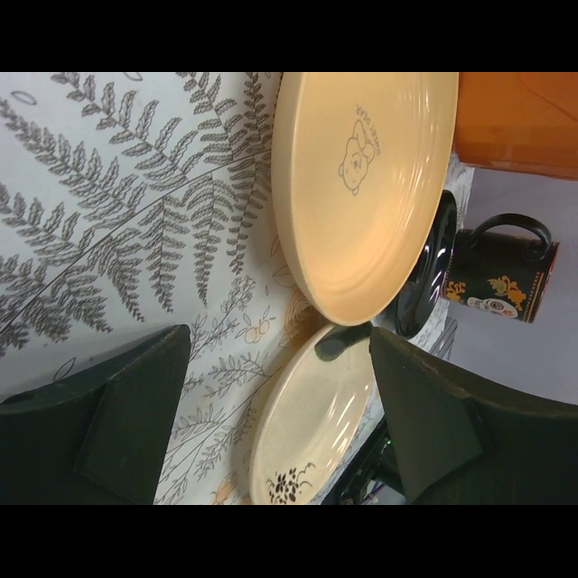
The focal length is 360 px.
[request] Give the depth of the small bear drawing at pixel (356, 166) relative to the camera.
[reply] 21.5 cm.
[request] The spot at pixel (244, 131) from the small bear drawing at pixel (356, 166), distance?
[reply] 9.1 cm.
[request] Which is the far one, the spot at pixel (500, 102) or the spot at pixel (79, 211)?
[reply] The spot at pixel (500, 102).
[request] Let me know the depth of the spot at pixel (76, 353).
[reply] 11.9 cm.
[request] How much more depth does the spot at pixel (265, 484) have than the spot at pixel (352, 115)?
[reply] 3.4 cm.
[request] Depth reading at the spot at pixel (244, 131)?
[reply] 14.8 cm.
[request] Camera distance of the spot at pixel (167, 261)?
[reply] 13.6 cm.
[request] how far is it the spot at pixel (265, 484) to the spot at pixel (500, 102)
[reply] 30.3 cm.
